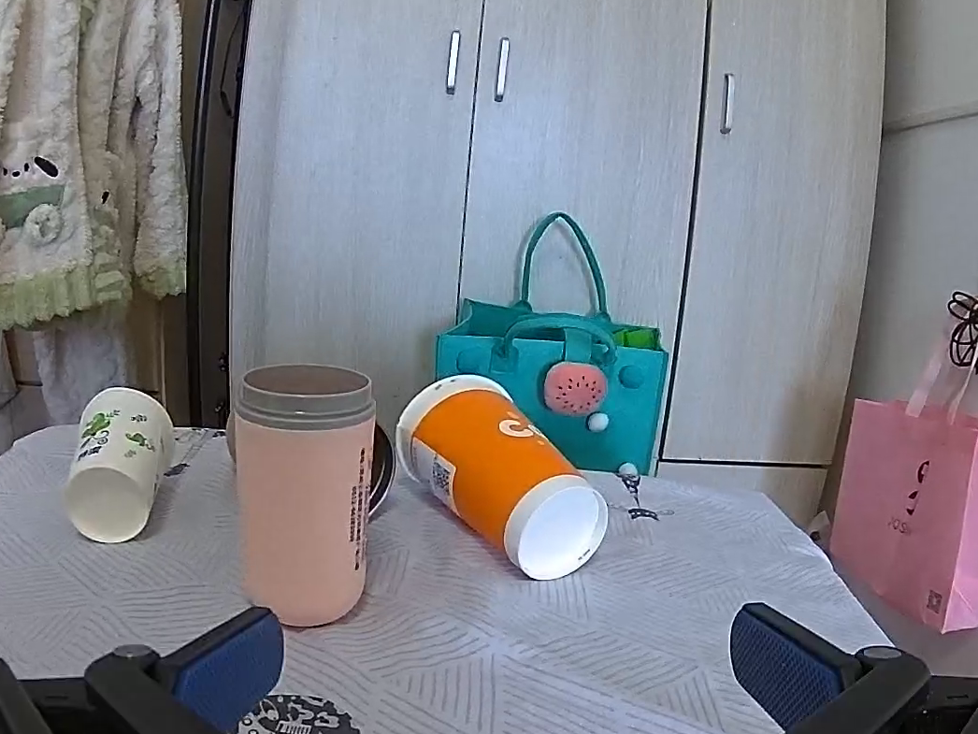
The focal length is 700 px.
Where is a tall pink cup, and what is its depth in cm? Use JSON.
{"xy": [306, 421], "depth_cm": 27.0}
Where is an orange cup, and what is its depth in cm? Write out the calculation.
Position in the image: (467, 441)
Edges: (463, 521), (541, 433)
Size in the image = √((541 − 463)² + (521 − 433)²) = 118 px
Actual size ≈ 6.8 cm
Depth = focal length × actual size ÷ size in the image = 700 × 6.8 ÷ 118 = 40.3 cm
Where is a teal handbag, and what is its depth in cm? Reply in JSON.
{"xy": [586, 379], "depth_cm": 85.4}
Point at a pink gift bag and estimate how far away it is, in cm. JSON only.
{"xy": [924, 467], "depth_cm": 81.6}
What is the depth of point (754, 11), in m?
0.905
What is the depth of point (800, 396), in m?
1.139
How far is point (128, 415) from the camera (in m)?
0.378
